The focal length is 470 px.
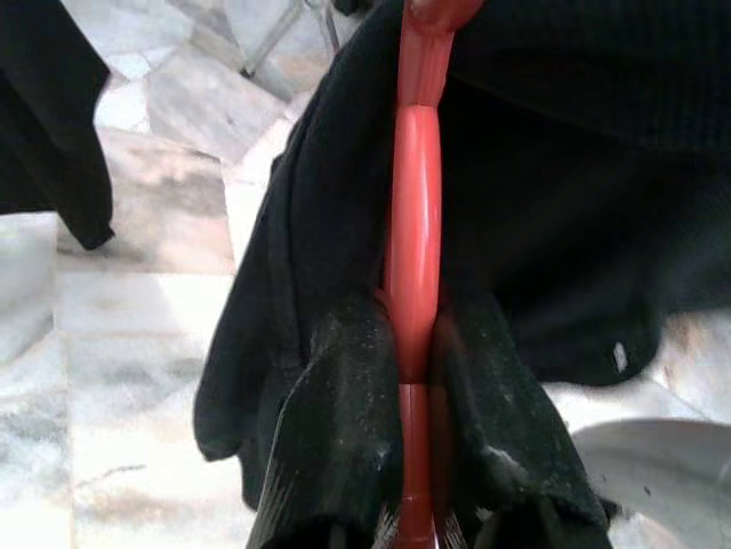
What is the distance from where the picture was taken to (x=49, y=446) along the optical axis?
0.67 metres

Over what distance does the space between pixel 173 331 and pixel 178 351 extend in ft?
0.13

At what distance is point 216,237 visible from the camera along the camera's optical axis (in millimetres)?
885

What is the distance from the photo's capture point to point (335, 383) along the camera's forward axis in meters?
0.06

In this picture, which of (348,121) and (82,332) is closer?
(348,121)

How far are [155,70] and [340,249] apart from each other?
1146 millimetres

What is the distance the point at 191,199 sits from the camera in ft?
2.99

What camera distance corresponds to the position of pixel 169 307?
0.81 m

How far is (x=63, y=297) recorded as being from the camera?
2.556ft

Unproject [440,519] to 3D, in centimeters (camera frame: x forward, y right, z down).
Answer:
(7.0, 1.1, 3.8)

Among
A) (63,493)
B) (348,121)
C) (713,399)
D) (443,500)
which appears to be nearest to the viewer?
(443,500)

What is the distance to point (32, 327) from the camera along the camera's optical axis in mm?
745

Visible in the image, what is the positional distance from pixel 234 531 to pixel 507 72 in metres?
0.76

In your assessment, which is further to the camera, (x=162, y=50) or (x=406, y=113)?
(x=162, y=50)

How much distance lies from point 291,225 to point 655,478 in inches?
14.43

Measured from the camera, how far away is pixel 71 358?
0.73 meters

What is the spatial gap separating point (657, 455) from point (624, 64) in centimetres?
37.0

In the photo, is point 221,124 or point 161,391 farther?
point 221,124

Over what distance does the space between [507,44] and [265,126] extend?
1.03 m

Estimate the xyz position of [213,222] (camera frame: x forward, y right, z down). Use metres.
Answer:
(0.898, -0.306, -0.097)

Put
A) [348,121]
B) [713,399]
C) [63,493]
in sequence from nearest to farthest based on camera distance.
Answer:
[348,121] → [63,493] → [713,399]

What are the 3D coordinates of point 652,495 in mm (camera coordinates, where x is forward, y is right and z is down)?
(342, 212, 168)

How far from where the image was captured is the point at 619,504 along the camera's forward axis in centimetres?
38.6
